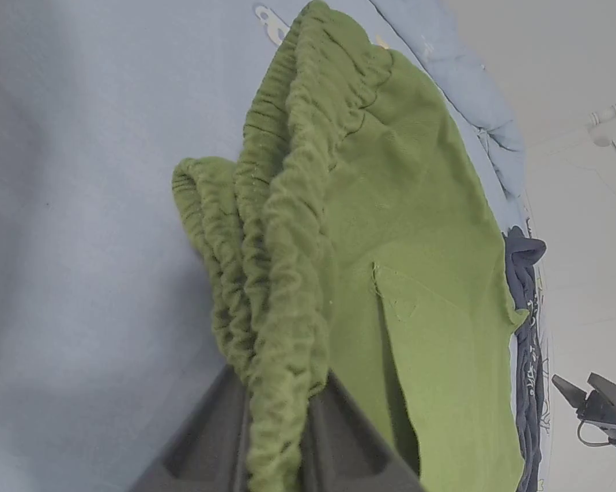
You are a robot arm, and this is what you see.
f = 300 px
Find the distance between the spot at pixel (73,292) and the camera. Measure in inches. 2.6 inches
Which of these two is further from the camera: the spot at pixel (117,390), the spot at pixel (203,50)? the spot at pixel (203,50)
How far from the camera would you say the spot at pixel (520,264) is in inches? 20.5 inches
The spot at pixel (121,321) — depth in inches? 2.9 inches
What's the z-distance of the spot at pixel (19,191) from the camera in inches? 2.3 inches
